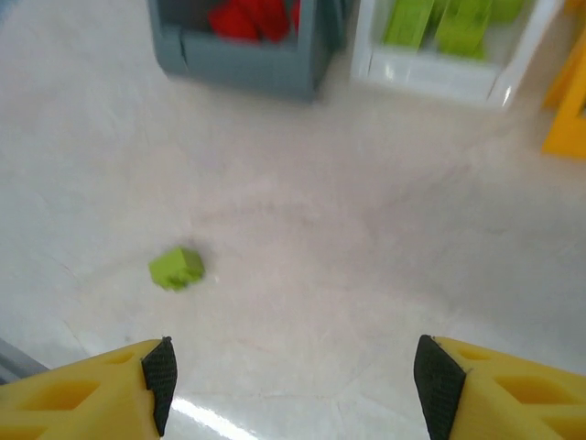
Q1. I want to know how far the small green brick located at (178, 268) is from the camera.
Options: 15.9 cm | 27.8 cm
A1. 27.8 cm

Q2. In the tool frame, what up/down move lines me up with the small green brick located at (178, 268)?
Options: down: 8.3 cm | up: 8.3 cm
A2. down: 8.3 cm

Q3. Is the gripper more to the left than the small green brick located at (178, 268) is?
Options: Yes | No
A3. No

